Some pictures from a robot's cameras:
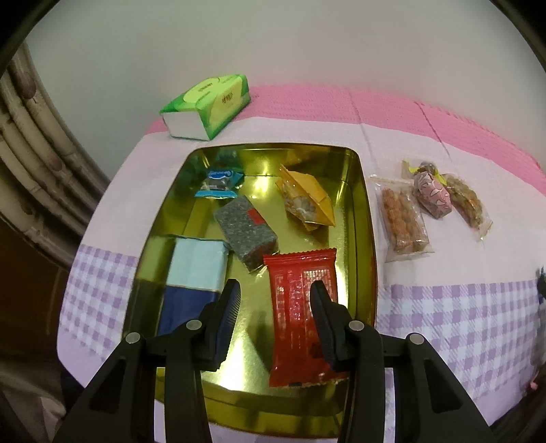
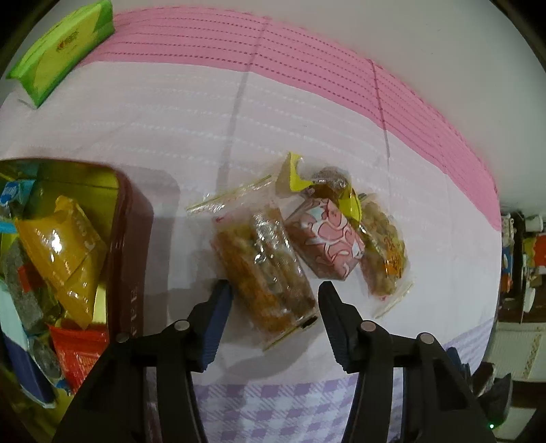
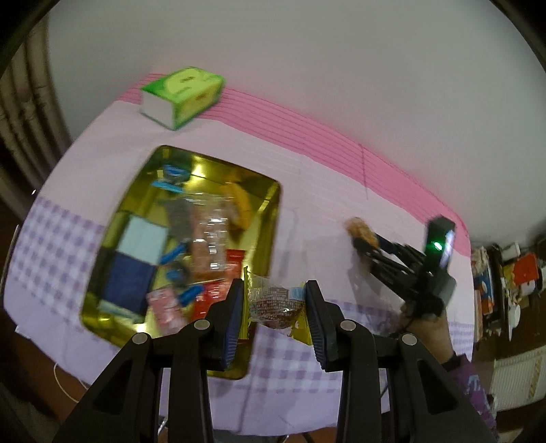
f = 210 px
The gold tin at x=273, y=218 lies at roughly 9.9 in from the camera.
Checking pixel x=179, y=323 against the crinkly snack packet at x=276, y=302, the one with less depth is the crinkly snack packet at x=276, y=302.
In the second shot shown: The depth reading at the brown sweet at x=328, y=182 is 5.2 in.
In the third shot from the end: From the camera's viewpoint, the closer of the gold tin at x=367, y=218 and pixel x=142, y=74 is the gold tin at x=367, y=218.
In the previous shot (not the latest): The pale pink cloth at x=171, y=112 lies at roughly 4.8 in from the camera.
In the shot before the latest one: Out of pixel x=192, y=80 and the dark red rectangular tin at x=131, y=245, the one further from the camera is pixel x=192, y=80.
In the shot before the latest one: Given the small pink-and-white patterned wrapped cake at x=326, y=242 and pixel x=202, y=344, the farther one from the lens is the small pink-and-white patterned wrapped cake at x=326, y=242.
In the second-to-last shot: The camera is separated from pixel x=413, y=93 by 8.9 in.
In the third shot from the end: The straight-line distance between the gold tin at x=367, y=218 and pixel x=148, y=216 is 9.7 in.
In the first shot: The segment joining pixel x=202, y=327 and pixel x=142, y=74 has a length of 22.7 in.
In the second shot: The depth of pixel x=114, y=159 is 4.2 in.
